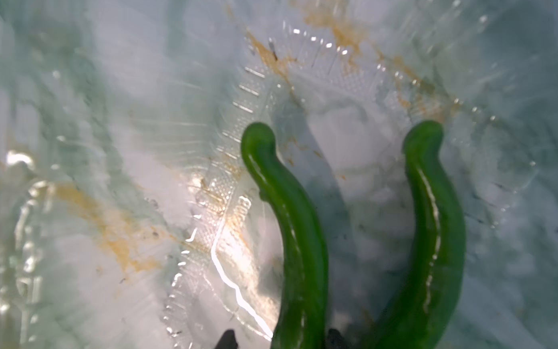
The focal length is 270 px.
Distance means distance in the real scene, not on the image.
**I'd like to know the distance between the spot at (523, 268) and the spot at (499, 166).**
Close to 3.5 cm.

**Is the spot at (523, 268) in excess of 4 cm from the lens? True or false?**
True.

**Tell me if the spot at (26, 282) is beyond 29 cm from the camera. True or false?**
False.

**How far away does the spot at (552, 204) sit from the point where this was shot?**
It's about 9.0 cm away.

